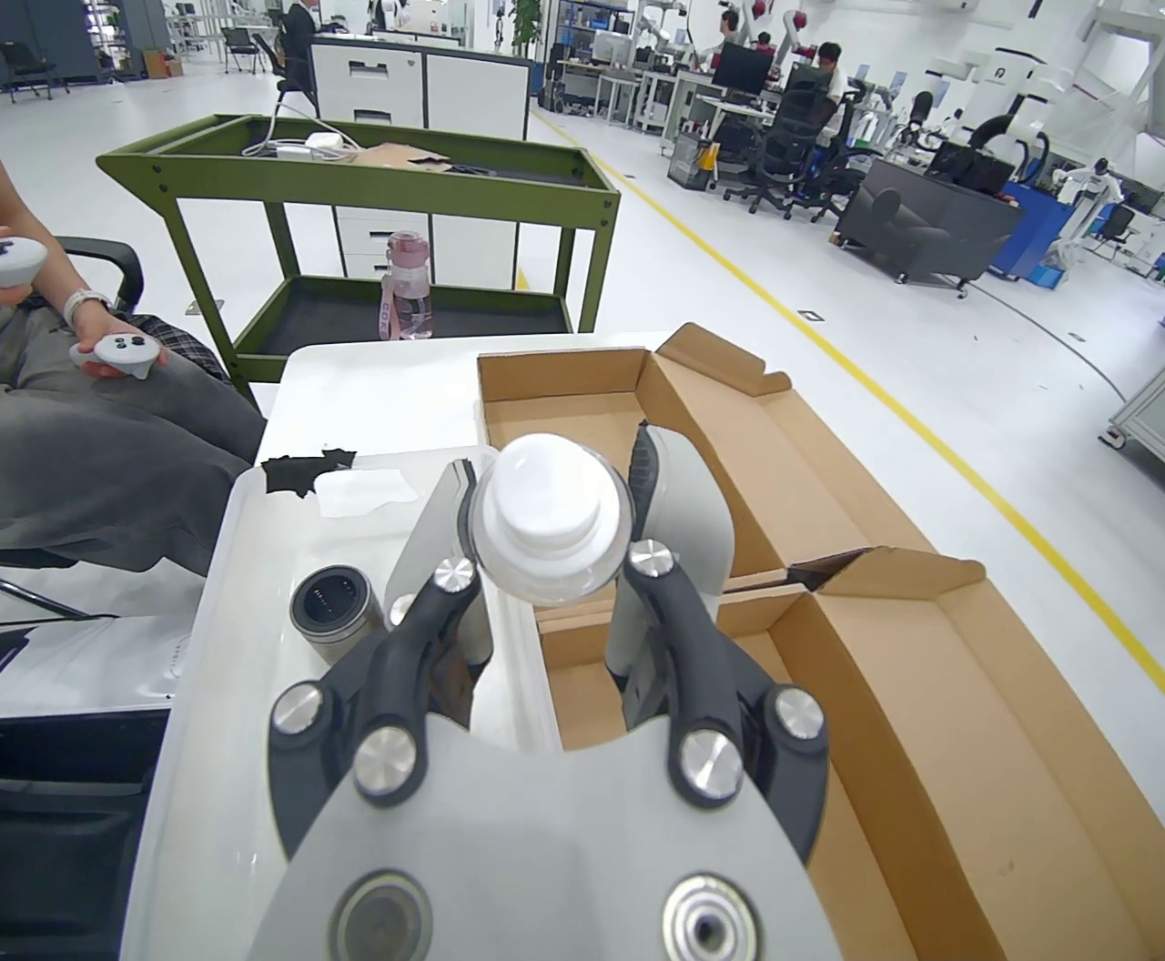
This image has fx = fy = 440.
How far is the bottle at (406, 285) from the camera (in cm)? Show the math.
Real size ≈ 9.5 cm
Edges: (382, 285), (430, 285)
Apparent size = 430 − 382 = 48 px
Depth = focal length × real size ÷ apparent size = 440 × 9.5 ÷ 48 = 87.1 cm
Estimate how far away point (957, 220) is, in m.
2.624
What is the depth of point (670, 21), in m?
4.845
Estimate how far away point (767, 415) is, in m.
0.605
